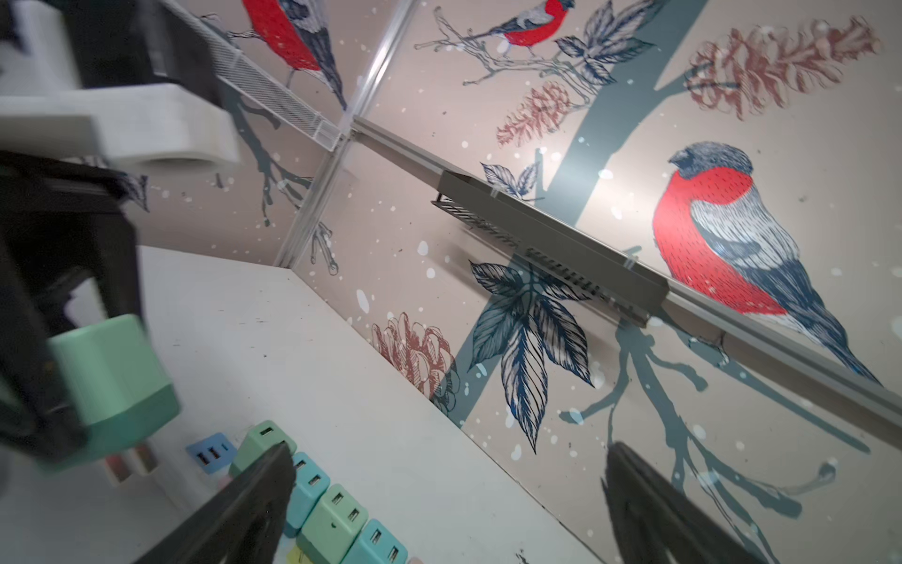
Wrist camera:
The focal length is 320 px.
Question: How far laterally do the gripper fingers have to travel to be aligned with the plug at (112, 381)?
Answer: 12.4cm left.

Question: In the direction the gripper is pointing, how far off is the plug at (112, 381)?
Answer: 2.8cm.

